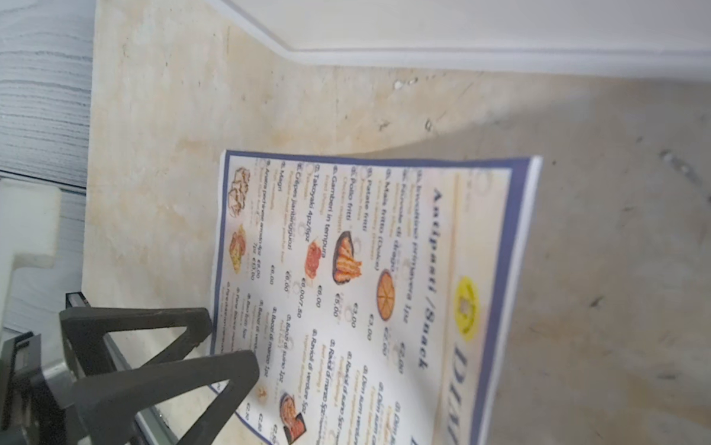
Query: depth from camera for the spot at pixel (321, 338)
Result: 6.7 inches.
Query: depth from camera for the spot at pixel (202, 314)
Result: 8.9 inches.
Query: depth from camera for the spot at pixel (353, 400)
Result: 5.9 inches.
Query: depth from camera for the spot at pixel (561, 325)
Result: 4.4 inches.
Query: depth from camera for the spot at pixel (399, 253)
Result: 5.3 inches.
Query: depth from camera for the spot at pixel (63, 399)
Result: 5.7 inches.
